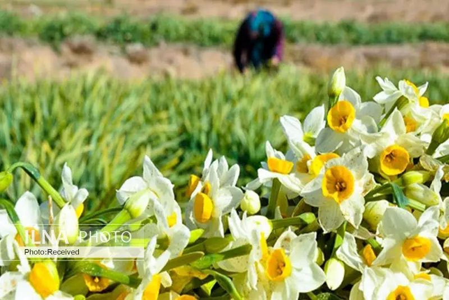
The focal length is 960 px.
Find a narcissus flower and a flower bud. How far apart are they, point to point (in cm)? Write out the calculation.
Narcissus flower: at (339, 190), depth ~ 45.2 cm
Flower bud: at (67, 224), depth ~ 41.4 cm
Offset in the image plane ~ 12.3 cm
Depth offset = 45.2 - 41.4 = 3.8 cm
Total distance = sqrt(offset in the image plane**2 + depth offset**2) = sqrt(12.3**2 + 3.8**2) = 12.9 cm
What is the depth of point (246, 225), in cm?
43.3
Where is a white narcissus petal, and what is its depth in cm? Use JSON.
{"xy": [350, 253], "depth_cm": 44.7}
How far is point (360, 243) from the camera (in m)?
0.464
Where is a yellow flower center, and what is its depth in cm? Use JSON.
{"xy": [338, 183], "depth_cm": 45.4}
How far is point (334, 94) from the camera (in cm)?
49.9
